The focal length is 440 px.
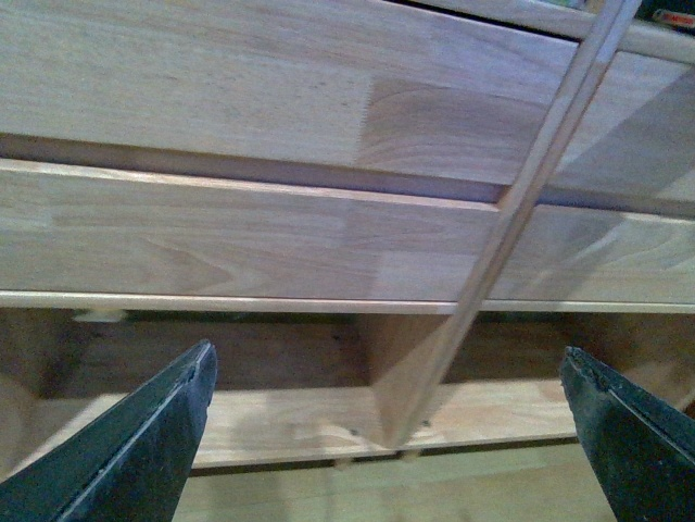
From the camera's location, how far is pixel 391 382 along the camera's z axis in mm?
731

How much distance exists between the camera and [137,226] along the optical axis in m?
0.377

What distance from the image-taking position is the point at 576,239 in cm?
49.4

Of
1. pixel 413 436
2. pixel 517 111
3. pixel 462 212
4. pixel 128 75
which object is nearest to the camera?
pixel 128 75

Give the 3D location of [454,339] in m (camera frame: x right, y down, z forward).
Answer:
(0.142, 0.096, 0.574)

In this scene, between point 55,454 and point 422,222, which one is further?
point 422,222

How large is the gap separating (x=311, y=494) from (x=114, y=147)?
2.085 ft

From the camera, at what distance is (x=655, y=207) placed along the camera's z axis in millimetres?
490

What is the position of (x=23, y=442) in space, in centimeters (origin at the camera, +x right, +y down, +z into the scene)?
(-46.9, 25.3, 62.2)

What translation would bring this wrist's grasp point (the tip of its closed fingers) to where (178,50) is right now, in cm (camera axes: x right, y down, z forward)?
(-12.5, -17.0, 19.4)

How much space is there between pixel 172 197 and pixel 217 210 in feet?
0.127

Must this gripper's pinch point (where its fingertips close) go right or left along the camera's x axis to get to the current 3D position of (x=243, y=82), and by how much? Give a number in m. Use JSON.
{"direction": "left", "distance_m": 0.085}

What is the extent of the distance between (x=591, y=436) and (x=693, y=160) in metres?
0.491

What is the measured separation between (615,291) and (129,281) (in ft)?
1.918

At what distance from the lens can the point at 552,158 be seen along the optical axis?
0.409 m

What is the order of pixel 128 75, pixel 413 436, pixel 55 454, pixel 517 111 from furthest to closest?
pixel 413 436 → pixel 517 111 → pixel 128 75 → pixel 55 454

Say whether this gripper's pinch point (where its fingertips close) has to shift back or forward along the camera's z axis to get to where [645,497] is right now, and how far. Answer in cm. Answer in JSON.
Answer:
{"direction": "back", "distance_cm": 2.6}

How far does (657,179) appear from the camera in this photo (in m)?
0.453

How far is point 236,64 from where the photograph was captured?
0.307 meters

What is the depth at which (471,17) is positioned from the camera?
0.321 m

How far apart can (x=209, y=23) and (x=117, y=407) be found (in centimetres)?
28.8

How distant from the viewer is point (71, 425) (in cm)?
65.4

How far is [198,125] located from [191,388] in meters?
0.290

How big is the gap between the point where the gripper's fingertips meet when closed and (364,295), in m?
0.381

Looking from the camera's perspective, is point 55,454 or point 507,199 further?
point 507,199

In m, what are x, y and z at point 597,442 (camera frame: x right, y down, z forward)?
(0.051, 0.036, 0.087)

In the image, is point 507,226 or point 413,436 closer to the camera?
point 507,226
